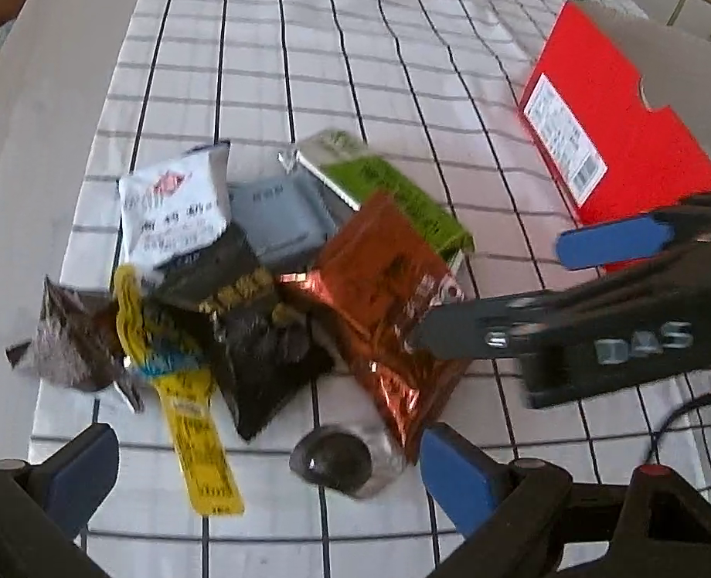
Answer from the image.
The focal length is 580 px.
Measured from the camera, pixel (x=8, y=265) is 249 millimeters away.
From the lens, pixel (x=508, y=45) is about 504 millimeters away.
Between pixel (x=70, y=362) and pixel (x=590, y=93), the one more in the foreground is pixel (x=70, y=362).
